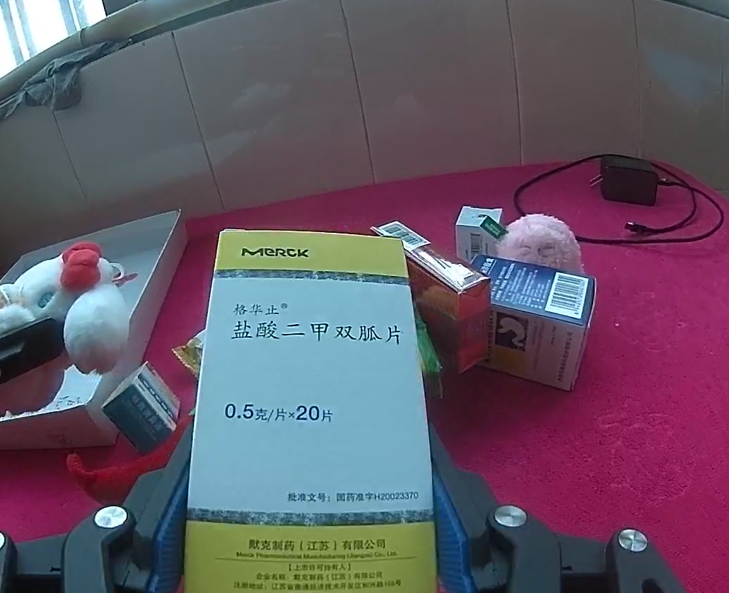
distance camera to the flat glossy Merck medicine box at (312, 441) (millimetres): 94
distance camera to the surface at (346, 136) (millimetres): 512
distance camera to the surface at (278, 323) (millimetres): 111
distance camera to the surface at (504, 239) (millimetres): 281
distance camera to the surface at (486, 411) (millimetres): 243
